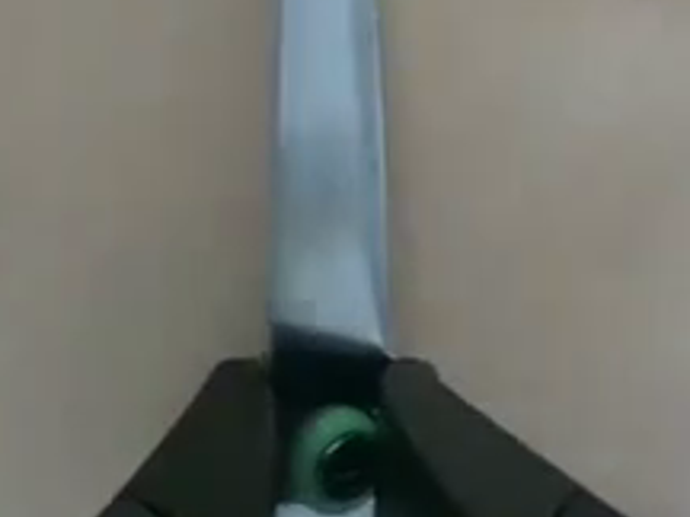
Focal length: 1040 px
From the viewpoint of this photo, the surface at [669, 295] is 10.5 centimeters away.
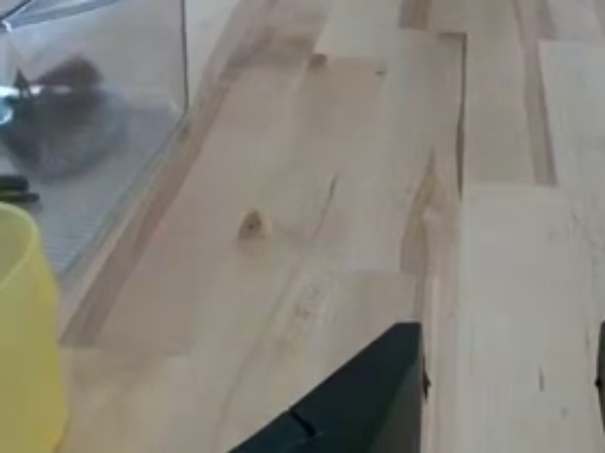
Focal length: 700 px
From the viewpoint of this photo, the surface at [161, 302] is 26.3 centimeters away.
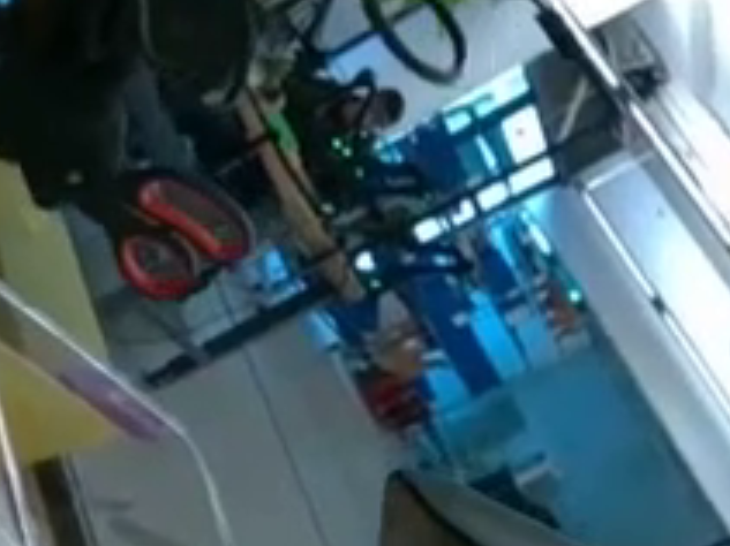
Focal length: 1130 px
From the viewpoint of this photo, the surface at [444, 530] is 10.5 centimeters away.
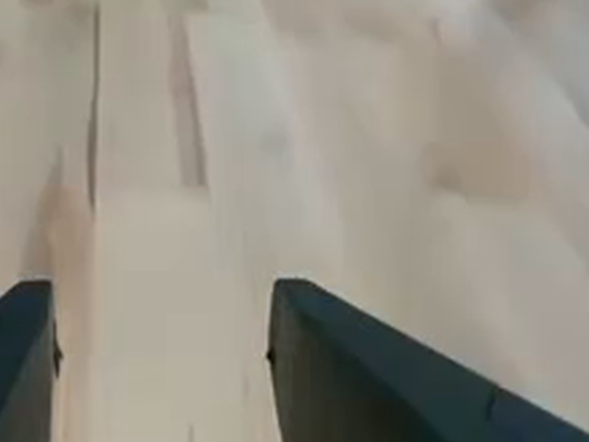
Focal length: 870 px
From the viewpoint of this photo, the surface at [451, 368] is 8.7 centimeters away.
